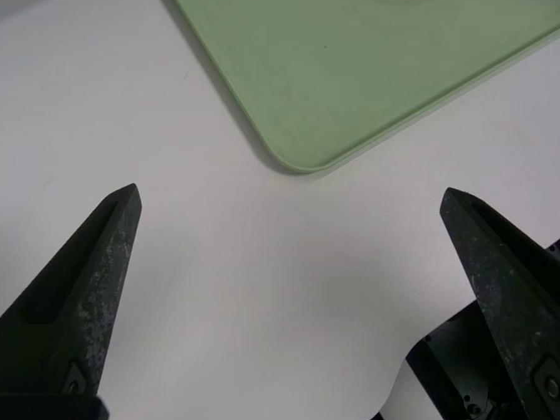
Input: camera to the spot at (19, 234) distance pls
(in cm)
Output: 26.6 cm
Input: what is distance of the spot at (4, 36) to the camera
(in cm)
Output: 28.9 cm
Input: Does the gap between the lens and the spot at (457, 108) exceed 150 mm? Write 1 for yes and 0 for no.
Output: 1
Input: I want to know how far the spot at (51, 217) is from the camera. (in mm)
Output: 272 mm
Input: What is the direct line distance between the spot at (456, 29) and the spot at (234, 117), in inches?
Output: 8.1 in
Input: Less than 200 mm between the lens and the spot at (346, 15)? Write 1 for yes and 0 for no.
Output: 0
